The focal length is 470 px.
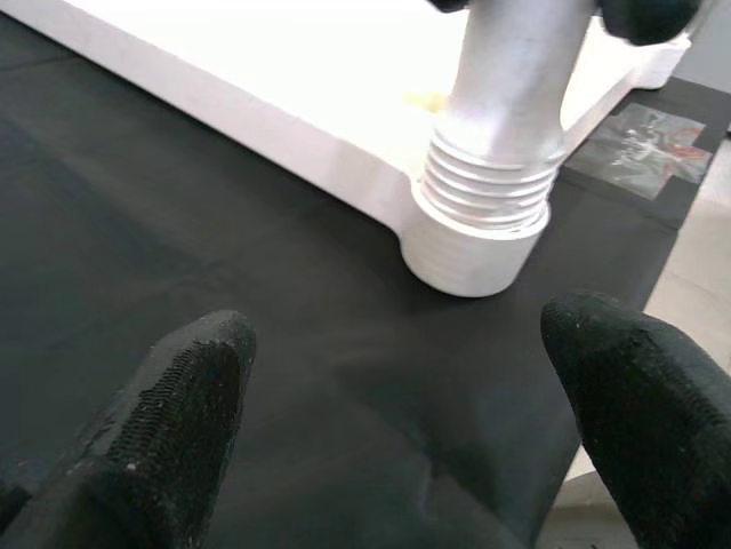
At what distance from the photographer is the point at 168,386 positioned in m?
0.069

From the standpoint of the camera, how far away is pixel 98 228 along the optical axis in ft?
0.718

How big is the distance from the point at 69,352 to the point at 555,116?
0.193 m

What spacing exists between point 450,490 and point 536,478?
29mm

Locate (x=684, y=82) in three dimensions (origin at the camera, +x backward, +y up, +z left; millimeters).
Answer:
(-436, 180, -297)

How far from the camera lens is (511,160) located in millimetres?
165

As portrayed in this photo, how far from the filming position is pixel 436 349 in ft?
0.610

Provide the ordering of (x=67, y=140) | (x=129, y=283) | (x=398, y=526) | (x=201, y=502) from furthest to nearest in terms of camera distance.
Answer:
1. (x=67, y=140)
2. (x=129, y=283)
3. (x=398, y=526)
4. (x=201, y=502)

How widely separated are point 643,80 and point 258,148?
348 millimetres

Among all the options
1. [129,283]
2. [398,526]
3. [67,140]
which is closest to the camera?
[398,526]

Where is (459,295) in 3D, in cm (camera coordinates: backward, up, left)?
(-20.6, -1.0, -4.0)

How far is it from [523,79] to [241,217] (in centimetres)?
14.8

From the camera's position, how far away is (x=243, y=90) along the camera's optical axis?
0.256 meters

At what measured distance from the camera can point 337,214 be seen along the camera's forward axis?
24.3 cm

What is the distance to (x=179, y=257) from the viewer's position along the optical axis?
21.1 cm

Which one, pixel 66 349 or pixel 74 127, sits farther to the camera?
pixel 74 127

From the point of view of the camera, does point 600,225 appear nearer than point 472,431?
No

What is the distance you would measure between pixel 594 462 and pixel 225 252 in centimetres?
17.7

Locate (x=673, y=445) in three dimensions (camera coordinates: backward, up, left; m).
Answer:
(-0.065, -0.024, -0.042)

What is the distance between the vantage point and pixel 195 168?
0.860 ft

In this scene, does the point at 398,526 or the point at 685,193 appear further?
the point at 685,193

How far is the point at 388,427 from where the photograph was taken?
6.33 inches

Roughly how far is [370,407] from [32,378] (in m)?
0.118
